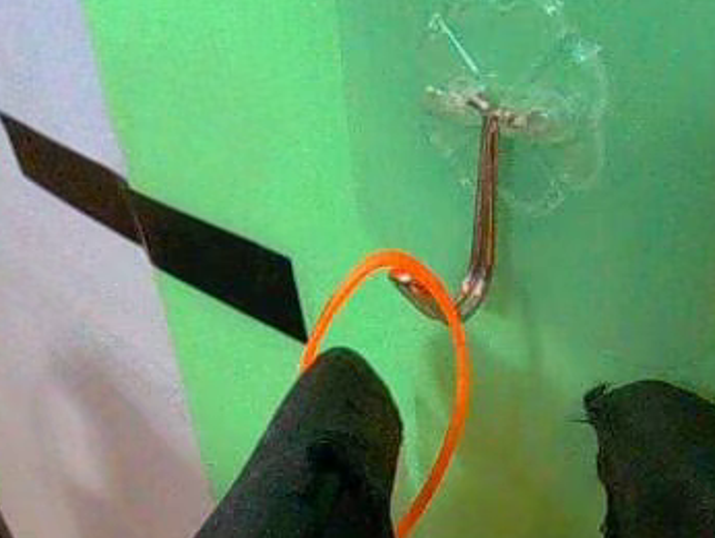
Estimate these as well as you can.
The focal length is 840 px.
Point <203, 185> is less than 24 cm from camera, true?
Yep

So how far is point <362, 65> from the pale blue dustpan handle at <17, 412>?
No pale blue dustpan handle in view

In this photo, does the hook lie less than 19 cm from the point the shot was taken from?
Yep

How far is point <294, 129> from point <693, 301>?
6.3 cm

